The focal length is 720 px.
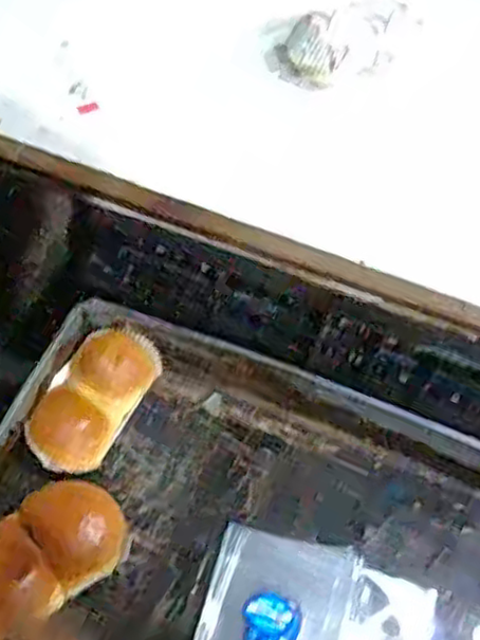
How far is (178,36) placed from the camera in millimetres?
741

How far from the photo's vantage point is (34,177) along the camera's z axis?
613mm

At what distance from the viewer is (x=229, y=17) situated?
773mm

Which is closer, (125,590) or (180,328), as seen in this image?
(125,590)

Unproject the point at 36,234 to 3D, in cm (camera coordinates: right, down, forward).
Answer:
(-18.0, -7.5, 62.4)

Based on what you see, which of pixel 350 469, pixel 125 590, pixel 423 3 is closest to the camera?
pixel 125 590

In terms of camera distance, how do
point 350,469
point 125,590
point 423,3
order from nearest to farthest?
1. point 125,590
2. point 350,469
3. point 423,3

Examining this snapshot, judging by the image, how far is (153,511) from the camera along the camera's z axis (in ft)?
2.081

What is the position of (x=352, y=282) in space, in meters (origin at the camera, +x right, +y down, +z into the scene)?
(0.093, -0.031, 0.601)

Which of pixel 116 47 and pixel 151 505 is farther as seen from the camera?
pixel 116 47

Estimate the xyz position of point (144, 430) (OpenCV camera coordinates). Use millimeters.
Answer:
(-89, 102, 668)

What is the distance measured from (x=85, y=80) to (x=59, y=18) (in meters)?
0.094

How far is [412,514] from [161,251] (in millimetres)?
320

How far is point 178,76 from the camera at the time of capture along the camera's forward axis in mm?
706

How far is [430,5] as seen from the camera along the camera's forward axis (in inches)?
31.71

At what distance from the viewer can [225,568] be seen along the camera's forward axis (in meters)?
0.602

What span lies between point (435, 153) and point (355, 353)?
0.210 m

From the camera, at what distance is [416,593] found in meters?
0.615

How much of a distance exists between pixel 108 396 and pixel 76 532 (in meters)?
0.117

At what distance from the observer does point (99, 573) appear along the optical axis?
1.909 ft

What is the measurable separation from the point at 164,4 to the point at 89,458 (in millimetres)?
489

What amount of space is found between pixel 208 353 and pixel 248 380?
4.6 cm
